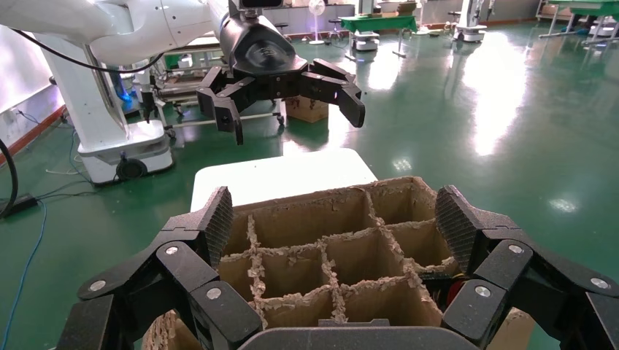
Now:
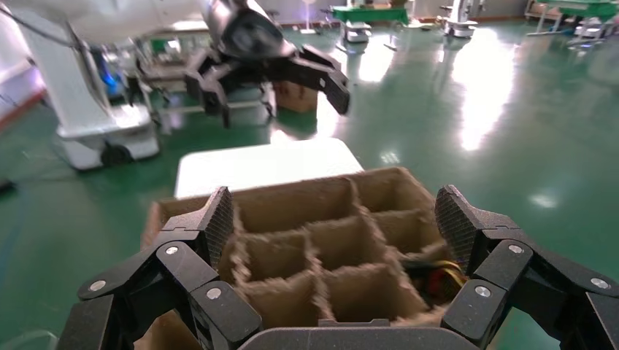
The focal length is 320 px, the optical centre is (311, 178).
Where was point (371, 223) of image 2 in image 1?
[387, 234]
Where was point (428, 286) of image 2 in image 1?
[448, 299]
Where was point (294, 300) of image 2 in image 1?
[310, 314]
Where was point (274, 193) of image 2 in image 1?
[288, 206]
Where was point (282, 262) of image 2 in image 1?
[297, 275]
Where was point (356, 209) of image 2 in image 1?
[371, 220]
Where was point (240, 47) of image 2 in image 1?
[252, 63]
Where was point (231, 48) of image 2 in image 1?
[244, 64]
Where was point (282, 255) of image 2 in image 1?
[297, 268]
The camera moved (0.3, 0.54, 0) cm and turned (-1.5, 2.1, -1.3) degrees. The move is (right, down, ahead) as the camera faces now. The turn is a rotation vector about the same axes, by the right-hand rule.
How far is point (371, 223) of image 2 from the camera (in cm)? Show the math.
Match in image 1: (387, 234)
Lens distortion: small
Corrected for the turn = (387, 234) rotated by (1.5, -2.1, 1.3) degrees = (373, 227)
Shift in y = 227 - 223 = 4 px, too small to triangulate
Depth by eye ≈ 45.1 cm
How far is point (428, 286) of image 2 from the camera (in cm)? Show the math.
Match in image 1: (448, 299)
Lens distortion: small
Corrected for the turn = (448, 299) rotated by (1.5, -2.1, 1.3) degrees = (431, 291)
Shift in y = 291 - 286 = 5 px, too small to triangulate
Depth by eye ≈ 41.0 cm
